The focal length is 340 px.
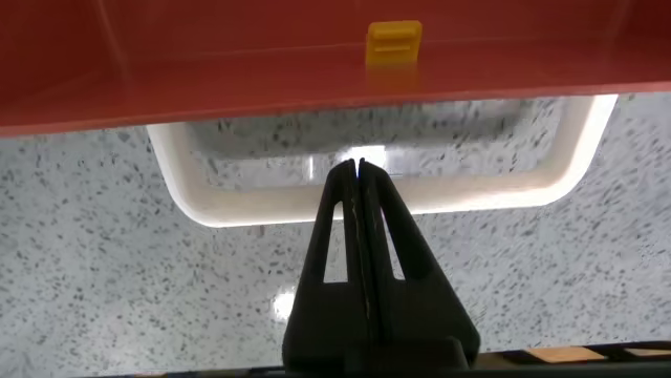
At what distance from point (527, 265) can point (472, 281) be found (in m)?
0.033

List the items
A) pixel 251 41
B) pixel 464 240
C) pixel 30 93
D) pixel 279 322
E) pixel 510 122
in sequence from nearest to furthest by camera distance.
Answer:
pixel 30 93 < pixel 251 41 < pixel 510 122 < pixel 464 240 < pixel 279 322

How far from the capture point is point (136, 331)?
20.6cm

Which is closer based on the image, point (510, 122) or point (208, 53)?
point (208, 53)

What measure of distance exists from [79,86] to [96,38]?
0.023m

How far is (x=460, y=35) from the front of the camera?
0.128 meters

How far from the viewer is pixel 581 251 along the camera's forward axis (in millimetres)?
194

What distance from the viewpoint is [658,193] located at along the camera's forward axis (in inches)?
6.93

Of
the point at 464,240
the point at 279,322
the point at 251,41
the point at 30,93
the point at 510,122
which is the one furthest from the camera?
the point at 279,322

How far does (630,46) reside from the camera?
117mm

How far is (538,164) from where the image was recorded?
0.162m

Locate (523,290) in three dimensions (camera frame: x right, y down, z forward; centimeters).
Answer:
(12.0, 6.3, 20.8)

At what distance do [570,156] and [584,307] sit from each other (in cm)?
13.3

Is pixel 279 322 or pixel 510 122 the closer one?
pixel 510 122

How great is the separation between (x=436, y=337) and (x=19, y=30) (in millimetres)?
134

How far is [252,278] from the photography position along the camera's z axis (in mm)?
190

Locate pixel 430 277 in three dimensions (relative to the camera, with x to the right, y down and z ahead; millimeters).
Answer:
(24, 21, 79)

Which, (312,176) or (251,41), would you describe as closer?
(251,41)

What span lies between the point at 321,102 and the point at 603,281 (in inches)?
8.94

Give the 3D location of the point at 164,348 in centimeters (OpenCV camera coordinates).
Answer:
(-10.6, 10.3, 21.6)

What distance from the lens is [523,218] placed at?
0.180 m

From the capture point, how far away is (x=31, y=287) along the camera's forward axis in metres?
0.183

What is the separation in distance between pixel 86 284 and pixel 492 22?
0.233m
